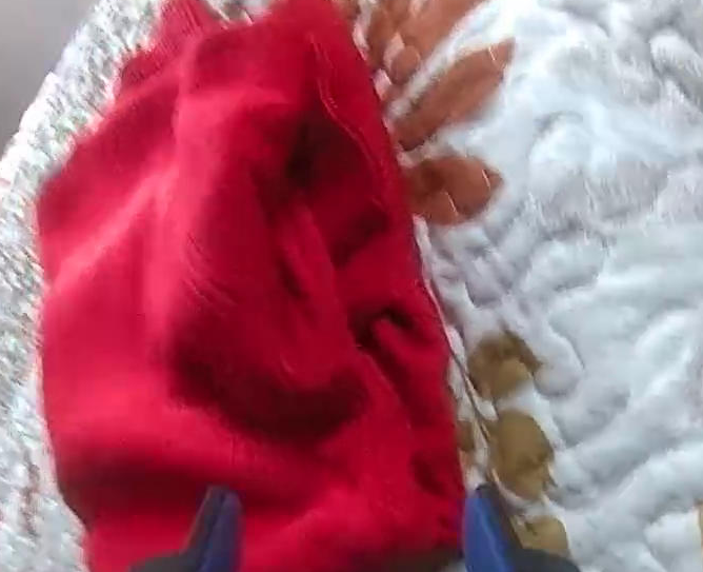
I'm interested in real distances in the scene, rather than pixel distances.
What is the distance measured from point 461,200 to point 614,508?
102 millimetres

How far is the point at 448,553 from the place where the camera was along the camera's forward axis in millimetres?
172

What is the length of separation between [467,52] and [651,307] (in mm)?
108

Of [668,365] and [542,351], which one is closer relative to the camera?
[668,365]

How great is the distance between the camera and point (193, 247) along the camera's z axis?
18.2 cm

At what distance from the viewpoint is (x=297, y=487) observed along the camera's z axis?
0.581 feet

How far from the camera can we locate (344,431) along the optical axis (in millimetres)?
181

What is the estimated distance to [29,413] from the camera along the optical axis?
0.446 meters

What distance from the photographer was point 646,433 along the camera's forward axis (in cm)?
14.3

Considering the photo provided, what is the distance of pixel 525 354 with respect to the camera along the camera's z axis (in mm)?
172

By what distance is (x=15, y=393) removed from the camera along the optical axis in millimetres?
477

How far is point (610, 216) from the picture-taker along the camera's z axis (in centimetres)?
16.4

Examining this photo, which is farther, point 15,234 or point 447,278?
point 15,234

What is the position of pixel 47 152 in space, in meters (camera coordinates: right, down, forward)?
(-0.221, -0.102, 0.429)

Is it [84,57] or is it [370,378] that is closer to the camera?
[370,378]

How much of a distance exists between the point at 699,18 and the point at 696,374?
105 mm

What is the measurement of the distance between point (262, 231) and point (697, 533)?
0.144 meters

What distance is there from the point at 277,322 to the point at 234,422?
0.034 m

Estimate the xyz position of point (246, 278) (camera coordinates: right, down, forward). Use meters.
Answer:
(-0.030, -0.002, 0.182)

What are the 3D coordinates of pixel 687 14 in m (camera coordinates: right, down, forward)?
(0.099, -0.083, 0.162)

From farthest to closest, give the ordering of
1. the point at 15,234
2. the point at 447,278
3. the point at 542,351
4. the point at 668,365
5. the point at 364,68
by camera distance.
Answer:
the point at 15,234, the point at 364,68, the point at 447,278, the point at 542,351, the point at 668,365

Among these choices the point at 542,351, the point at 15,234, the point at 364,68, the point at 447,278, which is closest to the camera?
the point at 542,351

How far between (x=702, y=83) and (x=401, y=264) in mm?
105
